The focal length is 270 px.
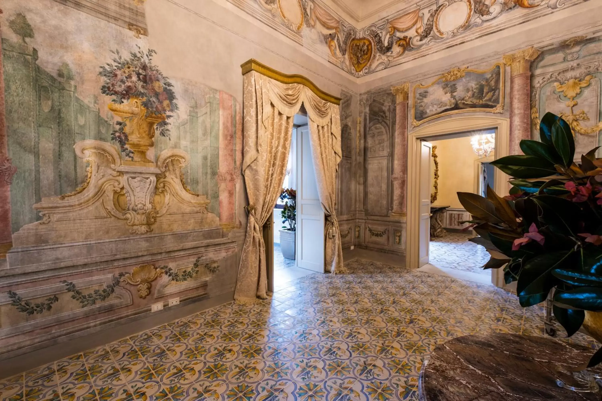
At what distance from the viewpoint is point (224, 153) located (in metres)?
3.39

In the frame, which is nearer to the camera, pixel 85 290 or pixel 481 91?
pixel 85 290

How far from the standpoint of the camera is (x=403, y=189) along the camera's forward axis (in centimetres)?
509

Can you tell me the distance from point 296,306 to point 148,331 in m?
1.65

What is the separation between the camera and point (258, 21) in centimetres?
373

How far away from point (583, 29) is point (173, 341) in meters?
6.12

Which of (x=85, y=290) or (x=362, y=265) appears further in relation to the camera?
(x=362, y=265)

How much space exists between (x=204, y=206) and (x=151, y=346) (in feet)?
4.95

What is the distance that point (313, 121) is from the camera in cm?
440

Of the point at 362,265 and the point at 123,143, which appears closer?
the point at 123,143

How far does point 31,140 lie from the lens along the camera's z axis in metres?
2.17

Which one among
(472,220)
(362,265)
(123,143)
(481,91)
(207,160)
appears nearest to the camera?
(472,220)

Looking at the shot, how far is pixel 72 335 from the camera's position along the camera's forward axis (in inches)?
93.7

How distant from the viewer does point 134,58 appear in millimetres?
2662

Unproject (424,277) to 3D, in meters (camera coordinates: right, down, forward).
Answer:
(2.10, 1.30, 4.54)

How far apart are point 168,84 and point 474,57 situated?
14.9ft

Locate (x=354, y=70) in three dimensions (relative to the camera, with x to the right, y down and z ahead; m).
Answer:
(1.11, -2.70, 5.56)

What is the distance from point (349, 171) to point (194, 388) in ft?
14.4

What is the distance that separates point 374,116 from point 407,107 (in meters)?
0.66

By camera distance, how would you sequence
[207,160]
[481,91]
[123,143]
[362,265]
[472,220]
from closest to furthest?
[472,220], [123,143], [207,160], [481,91], [362,265]

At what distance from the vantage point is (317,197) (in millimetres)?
4809

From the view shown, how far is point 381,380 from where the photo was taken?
6.80 ft

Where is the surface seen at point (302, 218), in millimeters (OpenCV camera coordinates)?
(36, 333, 5070)
